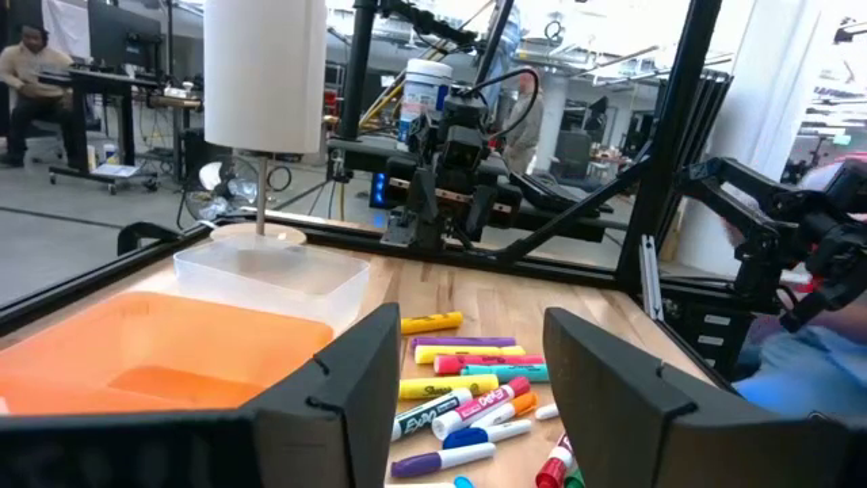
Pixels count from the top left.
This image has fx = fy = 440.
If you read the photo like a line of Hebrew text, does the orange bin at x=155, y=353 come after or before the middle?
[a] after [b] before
a
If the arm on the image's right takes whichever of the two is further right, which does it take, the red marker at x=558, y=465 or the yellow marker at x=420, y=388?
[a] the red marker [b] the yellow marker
a
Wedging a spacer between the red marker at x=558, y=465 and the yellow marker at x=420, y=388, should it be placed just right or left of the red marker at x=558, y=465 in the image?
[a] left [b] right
a
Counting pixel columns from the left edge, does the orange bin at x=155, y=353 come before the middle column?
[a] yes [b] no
a
